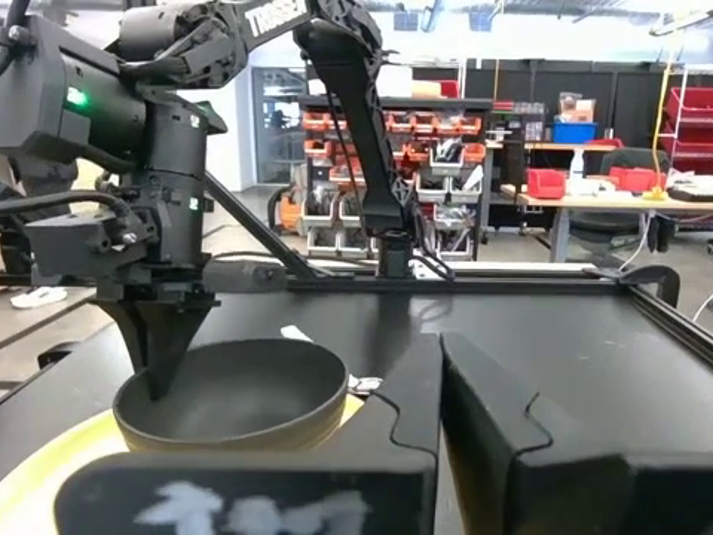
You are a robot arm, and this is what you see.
Q1. Estimate the camera's range to pixel x=334, y=173. Report lengths in m. Just the number.
A1. 2.473

Q2. Could you estimate how far pixel x=517, y=158 is from the camera (m)? Just the number.
A2. 2.596

Q3. Tell me the distance between the camera and pixel x=535, y=403. Report lengths in m. Just the number.
A3. 0.068

Q4. From the camera, how far is pixel x=435, y=292 (m)? Just the number.
A4. 0.761

Q5. pixel x=17, y=256 vs pixel x=306, y=110, which is further away
A5. pixel x=306, y=110

Q6. How far from the camera would you say pixel x=388, y=257 is (m)? Just the number.
A6. 0.773

Q7. Estimate how far pixel x=535, y=403 lies from pixel x=435, y=292 in the physical scene. Report lengths in m. Just the number.
A7. 0.701

